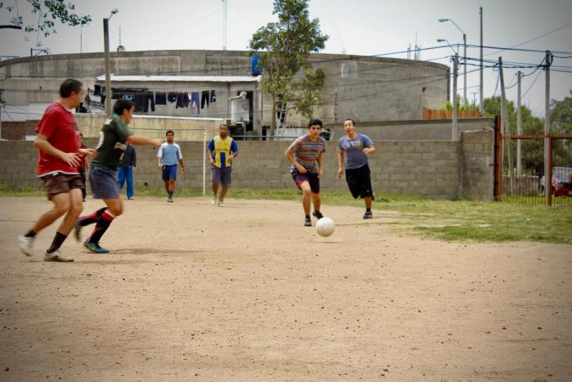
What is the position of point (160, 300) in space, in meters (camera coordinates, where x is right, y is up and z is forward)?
(-1.09, -0.95, 6.57)

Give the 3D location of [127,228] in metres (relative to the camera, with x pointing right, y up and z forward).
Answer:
(-2.80, -0.67, 13.44)

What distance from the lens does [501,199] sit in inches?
930

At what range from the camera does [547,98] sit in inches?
1412

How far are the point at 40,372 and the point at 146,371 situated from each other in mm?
618

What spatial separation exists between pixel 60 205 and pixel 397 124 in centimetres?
3839

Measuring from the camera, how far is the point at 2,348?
16.3ft

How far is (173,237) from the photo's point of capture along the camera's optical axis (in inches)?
469

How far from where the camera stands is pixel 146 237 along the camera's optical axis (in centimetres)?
1192

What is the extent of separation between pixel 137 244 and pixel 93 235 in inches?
43.0

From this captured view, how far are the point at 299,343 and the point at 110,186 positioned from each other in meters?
5.26

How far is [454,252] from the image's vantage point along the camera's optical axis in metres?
10.1

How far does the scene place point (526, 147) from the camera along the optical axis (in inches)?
1965

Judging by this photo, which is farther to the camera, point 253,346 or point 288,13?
point 288,13

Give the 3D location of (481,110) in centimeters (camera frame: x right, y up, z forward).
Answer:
(1233, 505, 4781)

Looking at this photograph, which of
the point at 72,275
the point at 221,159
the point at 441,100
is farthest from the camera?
the point at 441,100

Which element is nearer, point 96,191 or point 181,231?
point 96,191

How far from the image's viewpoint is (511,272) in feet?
27.4

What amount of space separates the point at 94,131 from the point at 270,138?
12.2m

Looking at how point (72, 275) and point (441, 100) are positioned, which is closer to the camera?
point (72, 275)

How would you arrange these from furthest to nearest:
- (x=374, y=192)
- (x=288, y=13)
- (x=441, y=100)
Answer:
(x=441, y=100)
(x=288, y=13)
(x=374, y=192)

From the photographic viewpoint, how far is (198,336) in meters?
5.34

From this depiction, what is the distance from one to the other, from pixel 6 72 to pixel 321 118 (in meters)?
31.2
